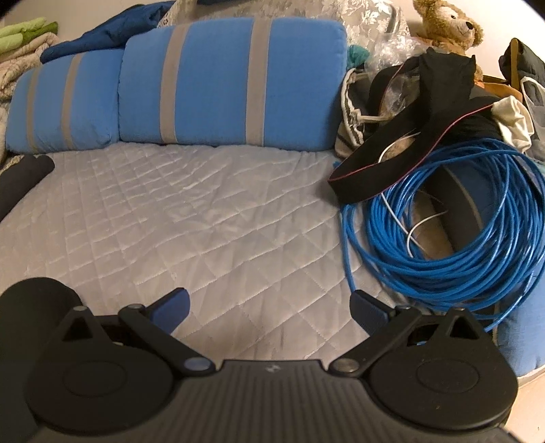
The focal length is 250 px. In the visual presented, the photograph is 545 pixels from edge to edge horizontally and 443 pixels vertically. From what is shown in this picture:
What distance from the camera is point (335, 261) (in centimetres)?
32.4

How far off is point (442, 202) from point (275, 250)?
1.003ft

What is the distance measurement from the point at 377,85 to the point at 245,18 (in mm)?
338

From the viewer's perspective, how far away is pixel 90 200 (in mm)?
406

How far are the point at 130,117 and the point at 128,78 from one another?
10.7cm

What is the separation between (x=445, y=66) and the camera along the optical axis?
1.066 ft

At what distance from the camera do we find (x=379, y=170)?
35.5 cm

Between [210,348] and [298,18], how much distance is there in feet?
2.10

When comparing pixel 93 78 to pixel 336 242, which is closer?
pixel 336 242

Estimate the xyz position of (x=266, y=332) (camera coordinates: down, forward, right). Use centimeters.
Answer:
(10.2, 24.6, -0.4)

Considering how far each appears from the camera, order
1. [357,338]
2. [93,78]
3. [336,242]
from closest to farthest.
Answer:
[357,338], [336,242], [93,78]

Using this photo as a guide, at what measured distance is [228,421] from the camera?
3.8 cm

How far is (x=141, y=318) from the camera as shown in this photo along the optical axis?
3.03 inches

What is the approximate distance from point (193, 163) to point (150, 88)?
0.24 meters

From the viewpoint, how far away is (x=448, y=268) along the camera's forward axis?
0.759 ft

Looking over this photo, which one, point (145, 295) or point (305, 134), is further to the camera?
point (305, 134)

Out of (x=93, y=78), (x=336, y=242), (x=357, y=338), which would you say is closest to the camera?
(x=357, y=338)

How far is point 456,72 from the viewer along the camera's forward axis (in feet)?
1.03

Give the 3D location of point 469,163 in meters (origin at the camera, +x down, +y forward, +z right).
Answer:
(-0.101, 0.281, 0.294)

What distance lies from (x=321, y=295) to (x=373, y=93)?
411mm

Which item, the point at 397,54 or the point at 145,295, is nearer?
the point at 145,295

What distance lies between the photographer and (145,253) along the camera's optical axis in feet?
1.03

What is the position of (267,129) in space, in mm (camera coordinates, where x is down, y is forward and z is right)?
(-227, 534, -8)
